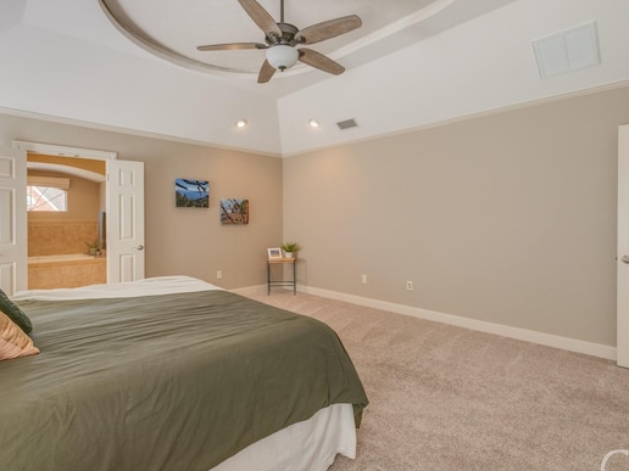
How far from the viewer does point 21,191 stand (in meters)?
3.71

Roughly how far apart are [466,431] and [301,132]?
4.55 m

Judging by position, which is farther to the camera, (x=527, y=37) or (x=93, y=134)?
(x=93, y=134)

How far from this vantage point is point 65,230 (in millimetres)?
6544

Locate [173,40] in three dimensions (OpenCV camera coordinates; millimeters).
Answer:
(-1434, -1975, 3531)

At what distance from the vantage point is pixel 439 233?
4.52 m

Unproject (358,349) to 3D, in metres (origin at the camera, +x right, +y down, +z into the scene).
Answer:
(0.44, 1.15, 3.55)

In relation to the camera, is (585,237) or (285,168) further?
(285,168)

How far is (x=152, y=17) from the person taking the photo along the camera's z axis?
3.11 metres

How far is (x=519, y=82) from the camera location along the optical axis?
364 cm

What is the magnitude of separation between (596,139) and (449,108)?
143 cm

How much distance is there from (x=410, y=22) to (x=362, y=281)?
10.9ft

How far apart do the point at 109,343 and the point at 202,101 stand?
12.7 ft

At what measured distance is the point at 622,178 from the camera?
3224mm

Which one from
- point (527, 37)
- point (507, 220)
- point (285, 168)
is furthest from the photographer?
point (285, 168)

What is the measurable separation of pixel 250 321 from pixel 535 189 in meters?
3.36

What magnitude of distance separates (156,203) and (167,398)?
13.6ft

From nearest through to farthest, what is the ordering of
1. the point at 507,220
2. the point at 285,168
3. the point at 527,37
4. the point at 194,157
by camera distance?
the point at 527,37
the point at 507,220
the point at 194,157
the point at 285,168

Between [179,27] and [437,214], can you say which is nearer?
[179,27]

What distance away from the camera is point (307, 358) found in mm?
1807

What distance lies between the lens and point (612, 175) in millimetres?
3400

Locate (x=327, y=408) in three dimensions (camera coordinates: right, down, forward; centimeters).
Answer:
(6, 93, 189)

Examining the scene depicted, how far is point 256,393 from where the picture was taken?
156 cm
